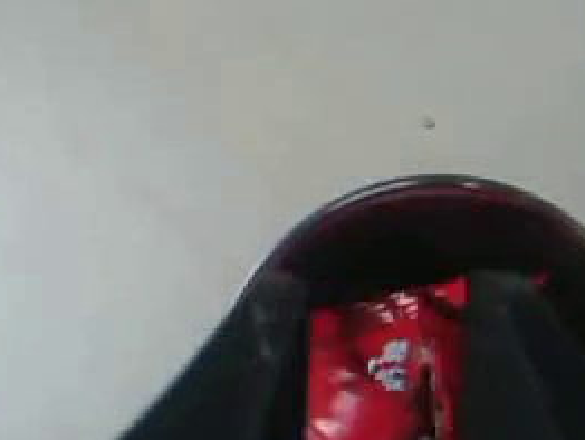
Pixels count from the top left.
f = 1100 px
[request] Going by depth from the camera, is point <476, 369> the nearer one relative to point <490, 117>?
[reply] Yes.
[request] Do you think point <568, 92> or point <532, 351> is closer to the camera?
[reply] Point <532, 351>.
[request] Camera-to-point <514, 119> range?
[reply] Approximately 26.4 cm.
[request] Compute the depth of point <139, 148> in camera coordinates.
[reply] Approximately 27.9 cm.
[request] Need depth of point <302, 61> from the camera.
[reply] Approximately 28.3 cm.
[request] How far does point <302, 61> sit from point <476, 369>?
[reply] Approximately 18.3 cm.
